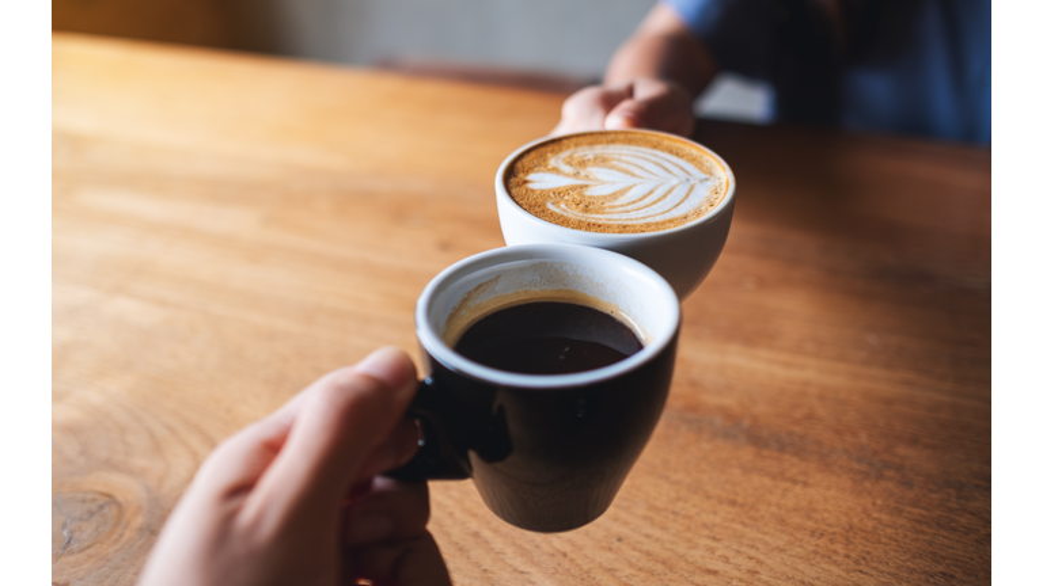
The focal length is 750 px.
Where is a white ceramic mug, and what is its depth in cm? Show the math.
Position in the image: (645, 247)
Edges: (499, 212), (721, 244)
Size in the image = √((721 - 499)² + (244 - 212)²) = 224 px
Physical size ≈ 8.9 cm
Distance from the camera = focal length × physical size / size in the image = 750 × 8.9 / 224 = 29.8 cm
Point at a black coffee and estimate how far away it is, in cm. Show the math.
Position in the image: (547, 339)
Edges: (456, 342), (638, 339)
Size in the image = √((638 - 456)² + (342 - 339)²) = 182 px
Physical size ≈ 6.7 cm
Distance from the camera = focal length × physical size / size in the image = 750 × 6.7 / 182 = 27.6 cm
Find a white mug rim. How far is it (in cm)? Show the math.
Position in the image: (539, 380)
Edges: (414, 318), (678, 318)
Size in the image = 678 - 414 = 264 px
Physical size ≈ 8.1 cm
Distance from the camera = focal length × physical size / size in the image = 750 × 8.1 / 264 = 23.0 cm
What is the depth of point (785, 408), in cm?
36.4
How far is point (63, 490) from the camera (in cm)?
33.7
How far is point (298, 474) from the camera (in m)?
0.215
